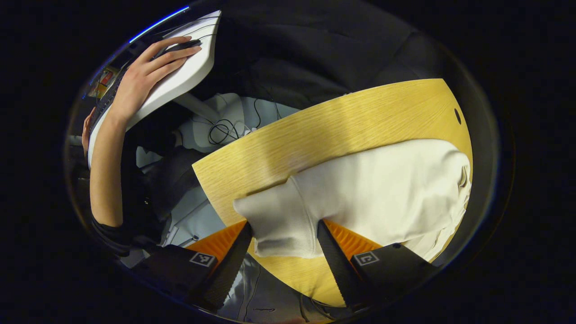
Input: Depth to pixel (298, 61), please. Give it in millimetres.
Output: About 564 mm
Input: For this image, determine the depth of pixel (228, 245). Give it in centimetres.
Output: About 8.7 cm
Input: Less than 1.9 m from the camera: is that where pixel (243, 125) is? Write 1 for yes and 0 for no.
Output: 1
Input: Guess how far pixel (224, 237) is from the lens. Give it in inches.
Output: About 3.9 in
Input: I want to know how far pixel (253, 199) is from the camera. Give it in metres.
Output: About 0.133 m
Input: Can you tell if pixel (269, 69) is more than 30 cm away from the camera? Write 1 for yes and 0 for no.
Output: 1
